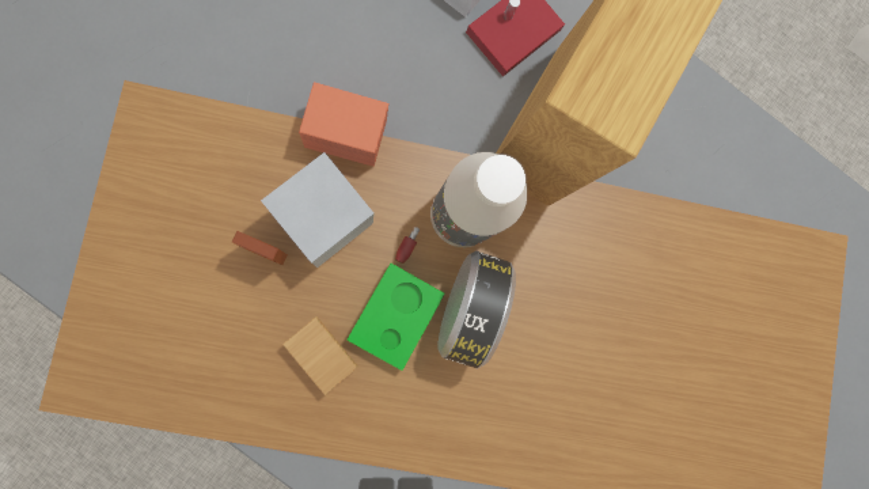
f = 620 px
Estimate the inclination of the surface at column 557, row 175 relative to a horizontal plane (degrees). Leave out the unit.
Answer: 90
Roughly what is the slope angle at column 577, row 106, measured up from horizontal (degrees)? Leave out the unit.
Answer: 0
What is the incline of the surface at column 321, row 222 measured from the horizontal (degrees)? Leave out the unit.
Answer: 0
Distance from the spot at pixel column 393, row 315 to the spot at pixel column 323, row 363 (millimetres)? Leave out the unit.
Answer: 65
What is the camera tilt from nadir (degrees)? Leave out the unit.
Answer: 9
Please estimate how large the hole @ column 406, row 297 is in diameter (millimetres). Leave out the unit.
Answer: 25
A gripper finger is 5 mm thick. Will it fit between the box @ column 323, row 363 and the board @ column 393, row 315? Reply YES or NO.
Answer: YES
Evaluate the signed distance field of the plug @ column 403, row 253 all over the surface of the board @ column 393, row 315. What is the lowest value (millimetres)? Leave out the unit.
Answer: 5
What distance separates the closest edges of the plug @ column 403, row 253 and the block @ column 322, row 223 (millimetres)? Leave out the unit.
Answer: 28
